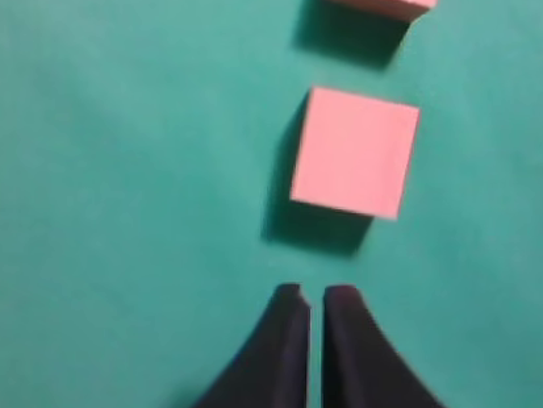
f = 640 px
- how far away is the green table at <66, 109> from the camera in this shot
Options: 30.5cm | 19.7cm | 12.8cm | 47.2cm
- 19.7cm
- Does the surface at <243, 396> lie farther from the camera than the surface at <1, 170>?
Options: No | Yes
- No
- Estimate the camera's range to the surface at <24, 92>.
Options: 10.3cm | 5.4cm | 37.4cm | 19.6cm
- 19.6cm
